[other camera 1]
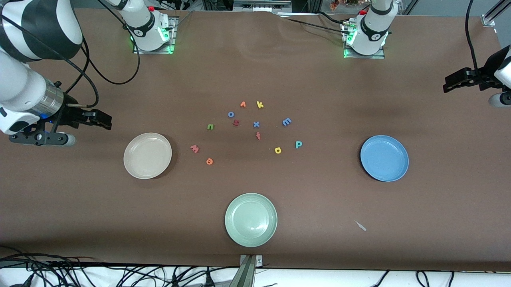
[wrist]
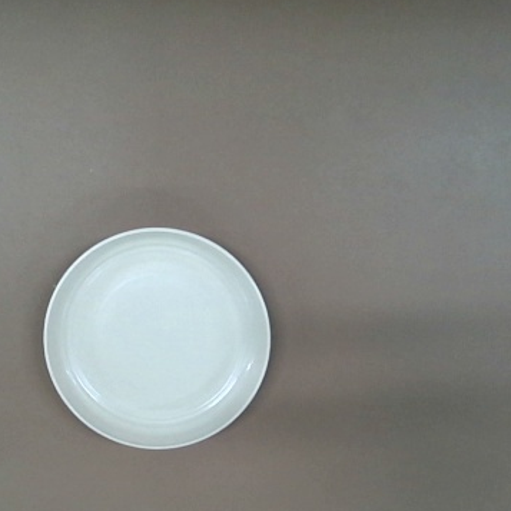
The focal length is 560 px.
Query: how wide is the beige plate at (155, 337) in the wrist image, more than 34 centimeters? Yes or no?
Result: No
